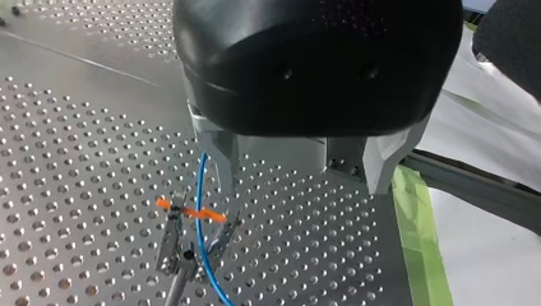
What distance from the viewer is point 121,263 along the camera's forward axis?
318 millimetres

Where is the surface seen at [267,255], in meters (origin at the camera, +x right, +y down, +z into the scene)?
(-0.007, 0.086, 0.369)

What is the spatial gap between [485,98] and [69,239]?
0.771 metres

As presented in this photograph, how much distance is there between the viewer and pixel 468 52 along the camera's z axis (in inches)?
38.45

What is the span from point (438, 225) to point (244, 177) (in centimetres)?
24.4

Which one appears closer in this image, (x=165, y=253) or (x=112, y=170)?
(x=165, y=253)

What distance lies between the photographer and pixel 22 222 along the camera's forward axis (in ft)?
1.029

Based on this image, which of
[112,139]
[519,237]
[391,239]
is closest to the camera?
[112,139]

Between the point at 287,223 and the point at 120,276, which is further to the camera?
the point at 287,223

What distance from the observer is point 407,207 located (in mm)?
476

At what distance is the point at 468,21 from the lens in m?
1.090

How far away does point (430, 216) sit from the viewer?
476 millimetres

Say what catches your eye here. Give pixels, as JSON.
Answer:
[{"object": "fork clip", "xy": [188, 245]}]

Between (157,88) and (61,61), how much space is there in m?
0.109

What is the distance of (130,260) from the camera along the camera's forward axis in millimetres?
322

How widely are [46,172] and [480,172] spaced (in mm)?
572

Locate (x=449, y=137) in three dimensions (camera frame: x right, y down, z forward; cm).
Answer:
(28.1, -4.5, 62.5)

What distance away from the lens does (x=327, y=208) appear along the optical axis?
0.434 m
